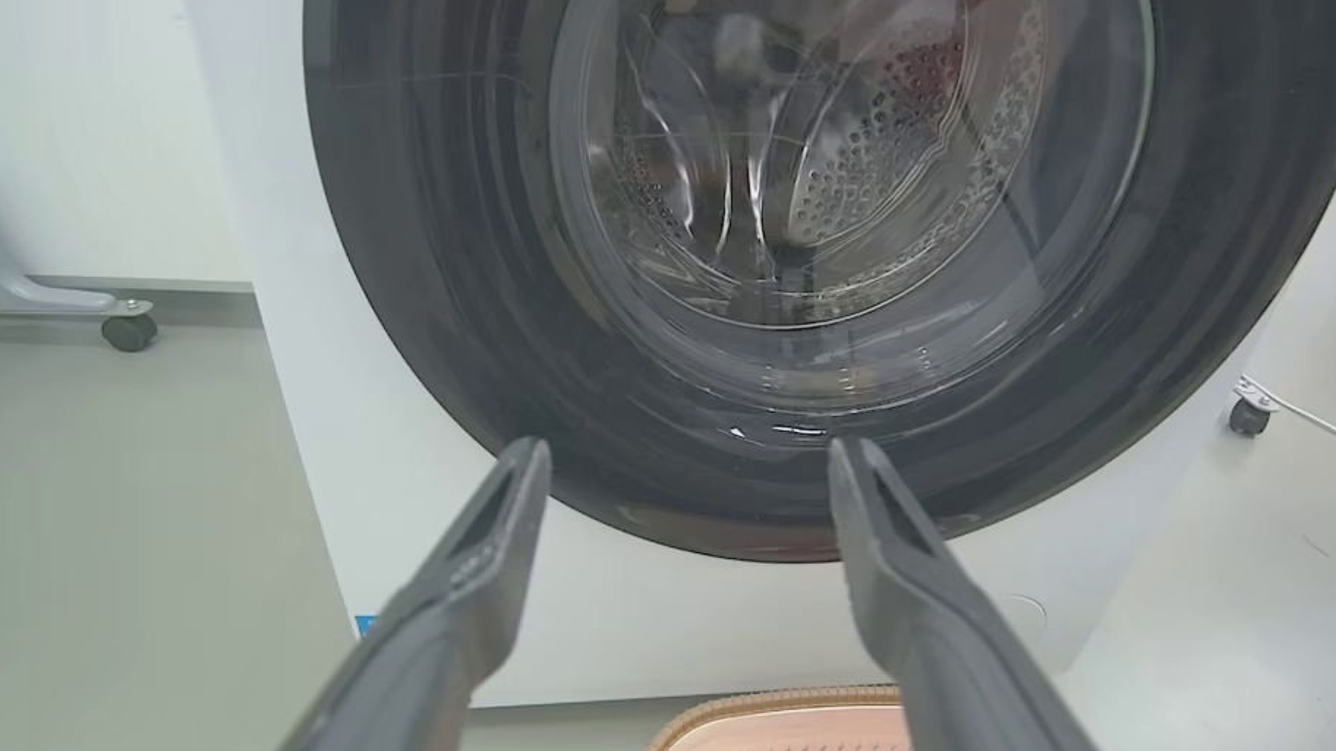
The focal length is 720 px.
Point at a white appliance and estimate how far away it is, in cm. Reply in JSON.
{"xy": [746, 166], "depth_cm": 40.2}
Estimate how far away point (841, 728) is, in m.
0.490
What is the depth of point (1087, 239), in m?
0.403
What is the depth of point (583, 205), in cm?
37.2
